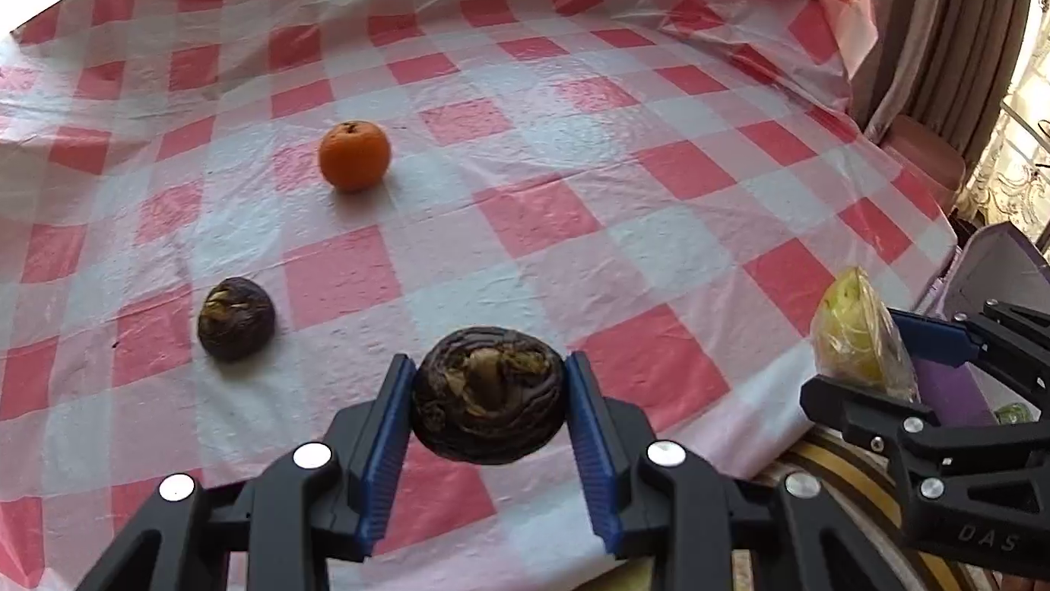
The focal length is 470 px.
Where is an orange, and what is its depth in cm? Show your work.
Pixel: (355, 155)
Opposite edges: (354, 120), (354, 193)
Span in pixels = 193 − 120 = 73 px
True span ≈ 4.4 cm
Depth = focal length × true span / span in pixels = 470 × 4.4 / 73 = 28.3 cm
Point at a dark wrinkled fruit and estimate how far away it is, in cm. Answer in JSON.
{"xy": [490, 395], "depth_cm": 10.4}
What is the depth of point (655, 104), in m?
0.355
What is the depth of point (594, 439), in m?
0.084
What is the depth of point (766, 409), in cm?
17.0
